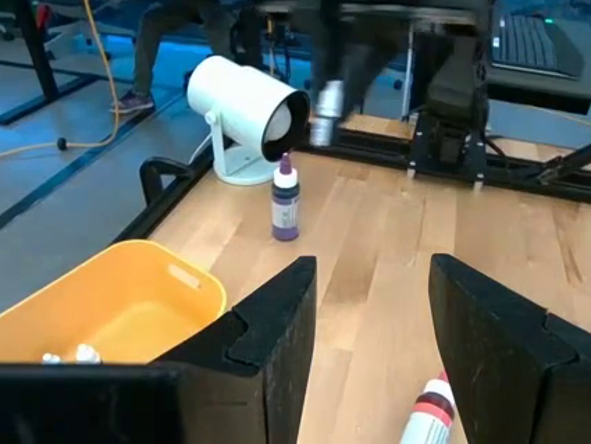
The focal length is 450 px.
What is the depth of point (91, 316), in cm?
44.3
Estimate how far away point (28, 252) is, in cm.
176.2
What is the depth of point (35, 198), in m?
2.061
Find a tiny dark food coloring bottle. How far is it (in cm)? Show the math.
Position in the image: (284, 198)
Edge pixels: (285, 155), (285, 240)
Size in pixels = 240 - 155 = 85 px
Actual size ≈ 11.3 cm
Depth = focal length × actual size / size in pixels = 450 × 11.3 / 85 = 59.8 cm
